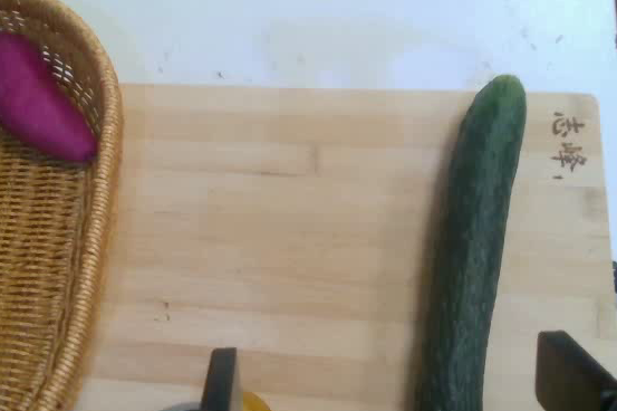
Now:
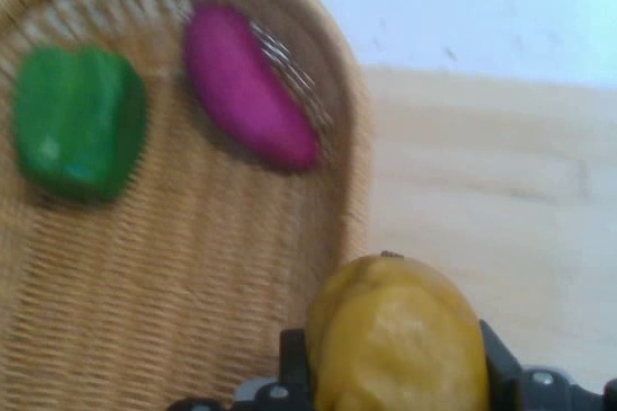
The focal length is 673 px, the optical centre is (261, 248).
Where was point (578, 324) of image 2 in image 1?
[310, 271]
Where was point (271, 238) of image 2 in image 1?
[55, 223]
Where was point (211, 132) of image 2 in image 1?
[6, 141]
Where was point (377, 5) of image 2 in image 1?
[155, 40]
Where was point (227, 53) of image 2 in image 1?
[11, 68]
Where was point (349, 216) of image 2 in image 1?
[95, 174]
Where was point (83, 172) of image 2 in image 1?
out of view
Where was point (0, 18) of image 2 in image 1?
out of view
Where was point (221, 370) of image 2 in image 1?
[3, 339]
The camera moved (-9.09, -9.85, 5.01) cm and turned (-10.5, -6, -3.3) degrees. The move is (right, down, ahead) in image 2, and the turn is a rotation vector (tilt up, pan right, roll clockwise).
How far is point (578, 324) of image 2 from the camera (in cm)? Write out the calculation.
In image 1: (310, 271)
Lens distortion: small
With the camera's turn undone = (310, 271) rotated by (10.5, 6, 3.3) degrees = (385, 151)
Parallax in x = 385 − 578 = -193 px
Pixels from centre = 385 − 261 = 124 px
Depth = (focal length × move right − pixels from centre × move ahead) ÷ parallax = (673 × (-9.09) − 124 × 5.01) ÷ (-193) = (-6117.57 − 621.24) ÷ (-193) = -6738.81 ÷ (-193) = 34.9 cm
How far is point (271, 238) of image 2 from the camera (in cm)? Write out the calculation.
In image 1: (55, 223)
Lens distortion: small
With the camera's turn undone = (55, 223) rotated by (10.5, 6, 3.3) degrees = (131, 90)
Parallax in y = 90 − 238 = -148 px
Pixels from centre = 90 − 248 = -158 px
Depth = (focal length × move down − pixels from centre × move ahead) ÷ parallax = (673 × (-9.85) − (-158) × 5.01) ÷ (-148) = (-6629.05 − (-791.58)) ÷ (-148) = -5837.47 ÷ (-148) = 39.4 cm
